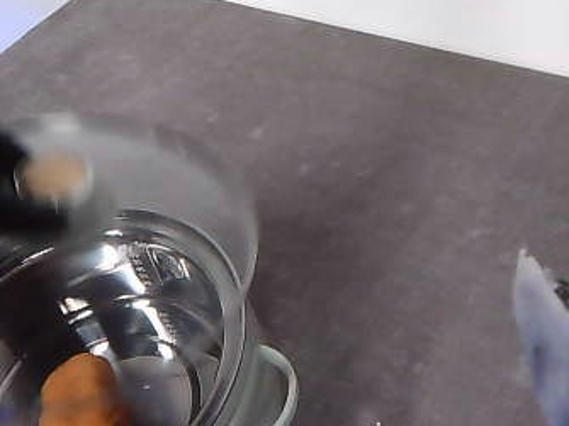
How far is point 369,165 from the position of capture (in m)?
0.70

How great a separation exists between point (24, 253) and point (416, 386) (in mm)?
278

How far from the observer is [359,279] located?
23.95 inches

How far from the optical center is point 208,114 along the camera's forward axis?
2.544 feet

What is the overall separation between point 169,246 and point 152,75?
39.3cm

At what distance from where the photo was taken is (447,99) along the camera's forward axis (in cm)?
75.4

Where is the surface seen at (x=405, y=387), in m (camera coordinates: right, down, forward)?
(0.083, 0.120, 0.546)

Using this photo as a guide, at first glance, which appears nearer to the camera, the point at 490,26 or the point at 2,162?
the point at 2,162

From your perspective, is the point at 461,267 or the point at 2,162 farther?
the point at 461,267

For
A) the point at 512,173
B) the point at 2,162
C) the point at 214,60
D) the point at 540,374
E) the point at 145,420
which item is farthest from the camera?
the point at 214,60

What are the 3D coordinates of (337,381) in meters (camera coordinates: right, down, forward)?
(0.037, 0.117, 0.553)

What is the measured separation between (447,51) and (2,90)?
0.49 metres

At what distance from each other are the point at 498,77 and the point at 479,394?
1.170 feet

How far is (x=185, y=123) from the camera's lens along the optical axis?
770 millimetres

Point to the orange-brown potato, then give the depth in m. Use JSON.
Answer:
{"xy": [87, 421], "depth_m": 0.462}

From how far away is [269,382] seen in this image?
446 mm

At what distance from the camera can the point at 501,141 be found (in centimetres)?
70.1

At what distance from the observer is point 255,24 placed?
2.877 ft

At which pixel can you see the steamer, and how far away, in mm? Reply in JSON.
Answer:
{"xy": [242, 409], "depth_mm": 421}
